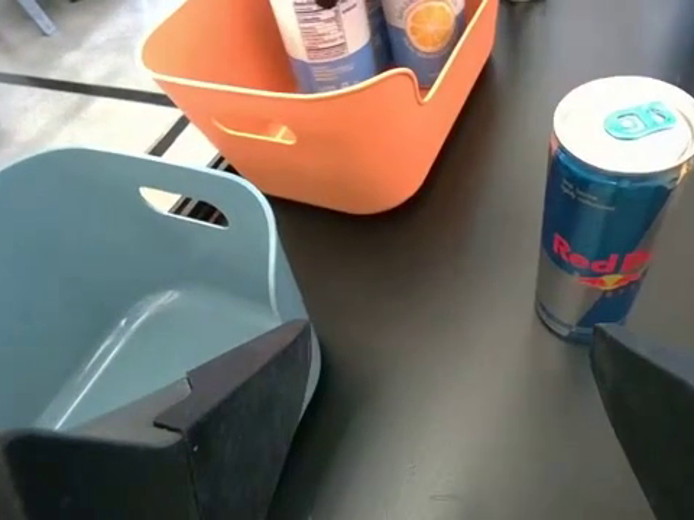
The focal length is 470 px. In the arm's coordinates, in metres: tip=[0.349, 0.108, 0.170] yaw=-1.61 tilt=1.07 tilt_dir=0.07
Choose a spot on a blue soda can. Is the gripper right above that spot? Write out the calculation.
Blue soda can: at (613, 202)
Spot straight below the gripper: (492, 509)
Error right in the picture ≈ 0.057 m
Error up in the picture ≈ 0.070 m
Picture right, in the arm's axes = (cos(yaw), sin(yaw)) = (cos(-1.61), sin(-1.61)) = (-0.039, -0.999)
Picture up, in the arm's axes = (-sin(yaw), cos(yaw)) = (0.999, -0.039)
Move = error right * picture right + error up * picture up = 0.057 * (-0.039, -0.999) + 0.070 * (0.999, -0.039) = (0.068, -0.060) m
Target = tip + move = (0.349, 0.108) + (0.068, -0.060) = (0.417, 0.048) m
Distance to move = sqrt(0.068^2 + (-0.060)^2) = 0.091 m
Lined up (within 0.02 m)? 0.091 >= 0.02, so no
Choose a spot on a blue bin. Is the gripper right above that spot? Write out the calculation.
Blue bin: at (74, 291)
Spot straight below the gripper: (492, 509)
Error right in the picture ≈ -0.239 m
Error up in the picture ≈ 0.116 m
Picture right, in the arm's axes = (cos(yaw), sin(yaw)) = (cos(-1.61), sin(-1.61)) = (-0.039, -0.999)
Picture up, in the arm's axes = (-sin(yaw), cos(yaw)) = (0.999, -0.039)
Move = error right * picture right + error up * picture up = -0.239 * (-0.039, -0.999) + 0.116 * (0.999, -0.039) = (0.125, 0.234) m
Target = tip + move = (0.349, 0.108) + (0.125, 0.234) = (0.474, 0.342) m
Distance to move = sqrt(0.125^2 + 0.234^2) = 0.265 m
Lined up (within 0.02 m)? 0.265 >= 0.02, so no
